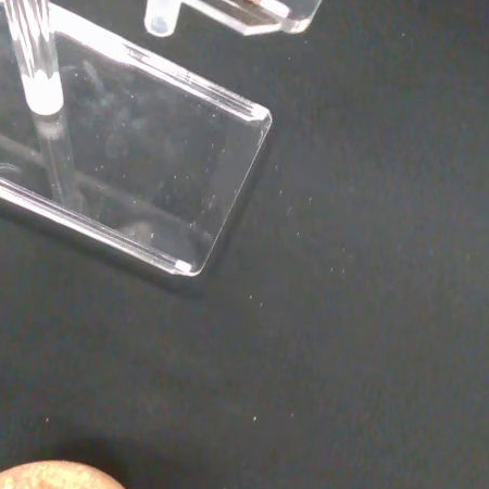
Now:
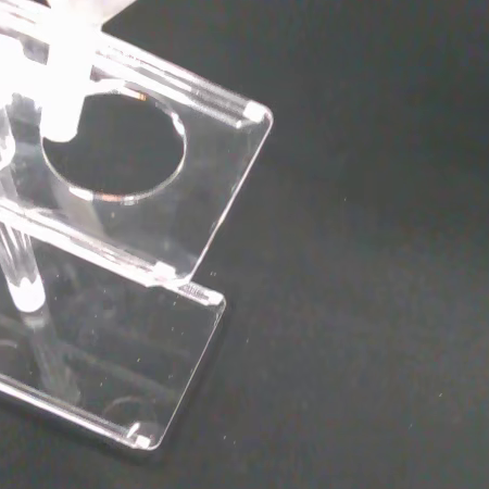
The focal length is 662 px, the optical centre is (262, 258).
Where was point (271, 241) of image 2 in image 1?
[326, 50]
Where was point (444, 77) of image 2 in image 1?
out of view
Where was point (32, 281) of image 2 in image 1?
[48, 76]
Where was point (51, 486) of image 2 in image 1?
[78, 309]
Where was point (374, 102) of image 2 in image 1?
out of view
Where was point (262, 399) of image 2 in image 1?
[312, 230]
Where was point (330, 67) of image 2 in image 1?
out of view
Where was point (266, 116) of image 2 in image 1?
out of view
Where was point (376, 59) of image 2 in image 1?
out of view
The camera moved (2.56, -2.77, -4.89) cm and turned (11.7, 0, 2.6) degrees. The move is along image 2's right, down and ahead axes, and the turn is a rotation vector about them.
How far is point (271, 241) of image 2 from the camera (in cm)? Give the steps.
Same point in image 1: (326, 50)
Lens distortion: small
Without the rotation = (326, 50) rotated by (-11.7, 0, -2.6) degrees = (317, 189)
Shift in y = 189 - 241 = -52 px
Pixels from centre = 189 - 258 = -69 px
Depth = (focal length * move down - pixels from centre * move ahead) / shift = (662 * (-2.77) - (-69) * (-4.89)) / (-52) = (-1833.74 - 337.41) / (-52) = -2171.15 / (-52) = 41.8 cm
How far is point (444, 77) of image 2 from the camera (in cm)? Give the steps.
Same point in image 1: out of view, so can't triangulate
Estimated depth: about 52.0 cm
